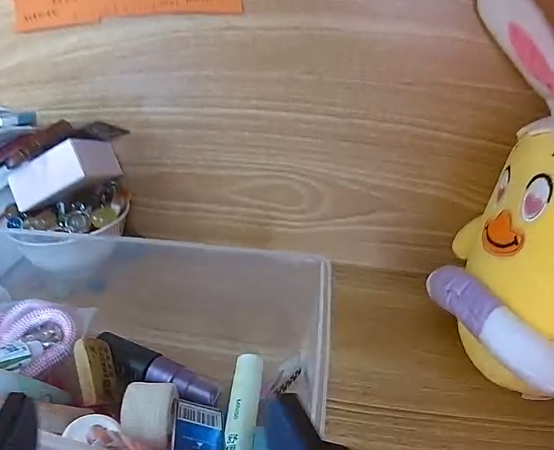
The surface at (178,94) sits 36.4cm from the camera.
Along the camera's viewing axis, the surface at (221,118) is 36.8cm out.
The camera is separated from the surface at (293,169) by 37.9cm.
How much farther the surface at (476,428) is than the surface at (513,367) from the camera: 3.8cm.
